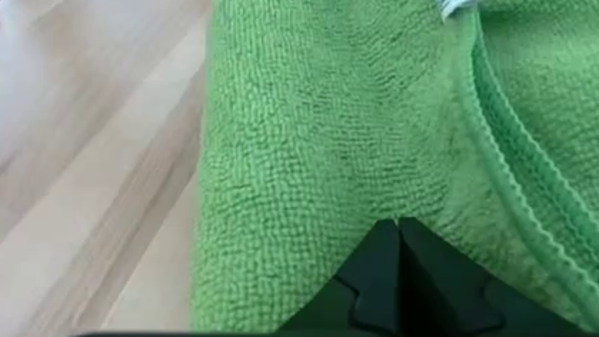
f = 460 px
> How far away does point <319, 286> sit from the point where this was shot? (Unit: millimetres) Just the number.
100
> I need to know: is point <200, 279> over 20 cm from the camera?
Nope
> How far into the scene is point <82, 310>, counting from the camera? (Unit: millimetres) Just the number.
125
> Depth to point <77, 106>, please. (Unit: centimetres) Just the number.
19.2
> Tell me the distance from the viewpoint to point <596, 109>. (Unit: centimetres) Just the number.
10.6
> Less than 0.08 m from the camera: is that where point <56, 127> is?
Nope
